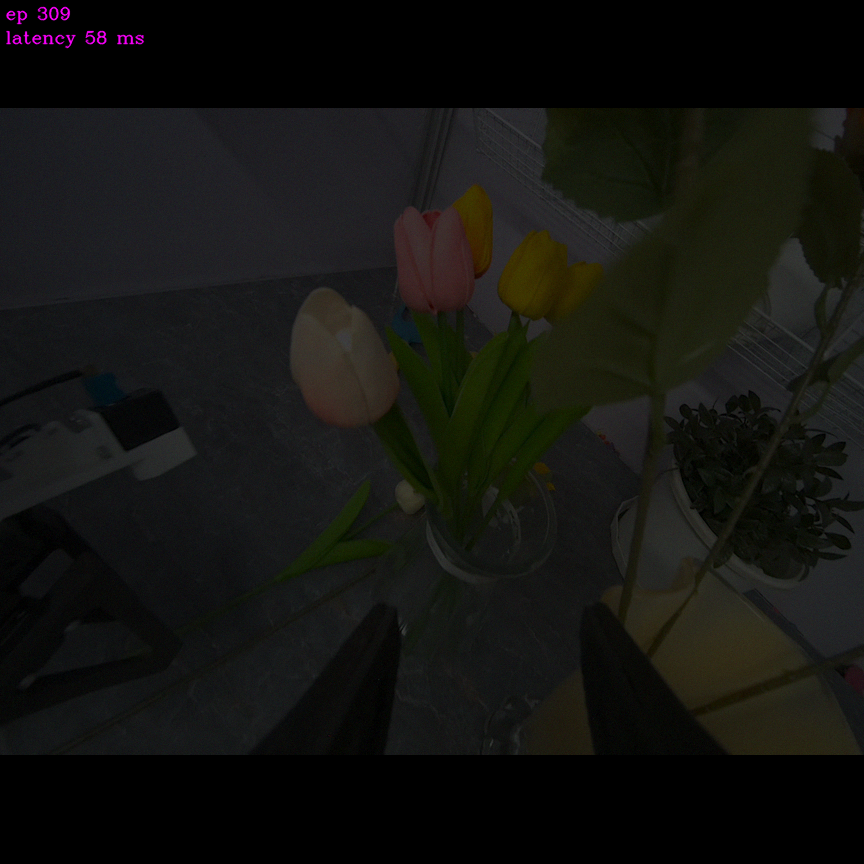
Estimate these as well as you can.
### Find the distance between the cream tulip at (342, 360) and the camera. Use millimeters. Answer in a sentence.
From the look of it, the cream tulip at (342, 360) is 123 mm from the camera.

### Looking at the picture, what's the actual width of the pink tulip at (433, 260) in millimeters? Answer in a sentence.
For the pink tulip at (433, 260), the width is 33 mm.

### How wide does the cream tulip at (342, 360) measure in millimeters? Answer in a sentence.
Width-wise, the cream tulip at (342, 360) comes in at 33 mm.

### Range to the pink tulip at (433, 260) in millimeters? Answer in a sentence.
The camera sees the pink tulip at (433, 260) at a depth of 157 mm.

